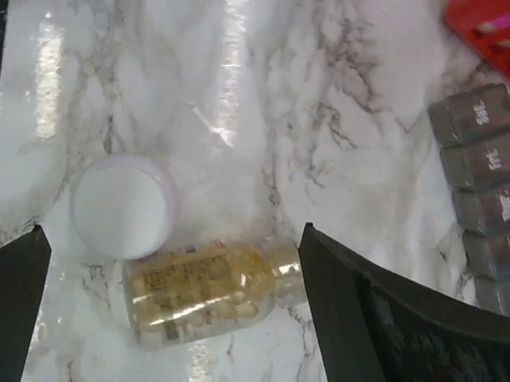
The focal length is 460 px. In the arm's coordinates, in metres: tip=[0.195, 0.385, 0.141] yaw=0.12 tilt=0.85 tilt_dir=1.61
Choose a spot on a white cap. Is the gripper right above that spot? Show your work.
White cap: pixel (124, 198)
Where the gripper would land: (166, 228)
Offset right in the image ≈ -0.018 m
Offset up in the image ≈ 0.013 m
Image right, in the arm's axes = (cos(yaw), sin(yaw)) = (cos(0.12), sin(0.12)) = (0.993, 0.120)
Image up, in the arm's axes = (-sin(yaw), cos(yaw)) = (-0.120, 0.993)
Move = offset right · image right + offset up · image up = -0.018 · (0.993, 0.120) + 0.013 · (-0.120, 0.993) = (-0.019, 0.011) m
Target = tip + move = (0.195, 0.385) + (-0.019, 0.011) = (0.176, 0.396) m
Length of the move = √((-0.019)² + 0.011²) = 0.022 m
Lined up (within 0.02 m)? 0.022 ≥ 0.02, so no
